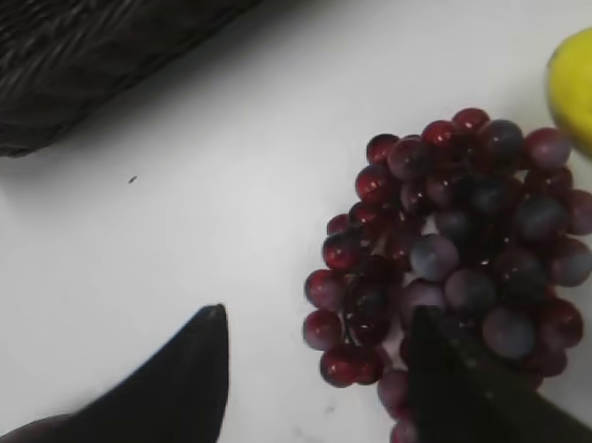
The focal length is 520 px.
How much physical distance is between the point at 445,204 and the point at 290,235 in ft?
0.300

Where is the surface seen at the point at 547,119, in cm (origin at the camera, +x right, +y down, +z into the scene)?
(12.9, -5.2, 26.3)

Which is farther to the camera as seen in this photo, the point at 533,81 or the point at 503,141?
the point at 533,81

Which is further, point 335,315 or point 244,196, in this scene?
point 244,196

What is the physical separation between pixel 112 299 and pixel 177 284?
39 millimetres

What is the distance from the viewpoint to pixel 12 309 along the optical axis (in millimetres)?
314

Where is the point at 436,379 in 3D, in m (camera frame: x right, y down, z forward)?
(0.026, 0.030, 0.098)

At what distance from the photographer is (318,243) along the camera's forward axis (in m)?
0.283

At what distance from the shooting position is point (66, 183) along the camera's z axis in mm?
310

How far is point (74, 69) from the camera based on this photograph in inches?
8.84

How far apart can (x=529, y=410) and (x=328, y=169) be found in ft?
0.703

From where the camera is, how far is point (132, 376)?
89mm

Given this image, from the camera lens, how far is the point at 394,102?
27.7 cm

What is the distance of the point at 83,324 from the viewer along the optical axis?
0.305m

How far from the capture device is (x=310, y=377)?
281mm

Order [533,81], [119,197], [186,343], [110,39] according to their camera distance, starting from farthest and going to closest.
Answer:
1. [119,197]
2. [533,81]
3. [110,39]
4. [186,343]

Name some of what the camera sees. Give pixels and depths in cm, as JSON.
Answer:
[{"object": "grape", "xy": [466, 253], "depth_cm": 22.5}]

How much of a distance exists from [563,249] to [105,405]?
7.38 inches
